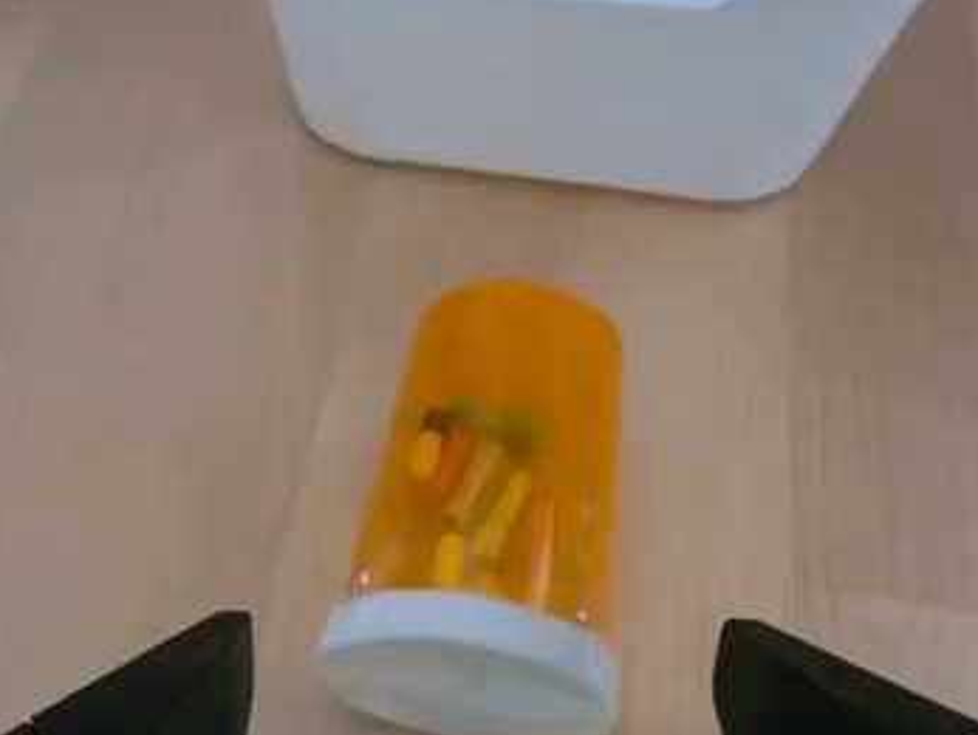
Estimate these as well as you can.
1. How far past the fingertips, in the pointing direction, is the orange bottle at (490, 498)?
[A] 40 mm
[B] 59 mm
[A]
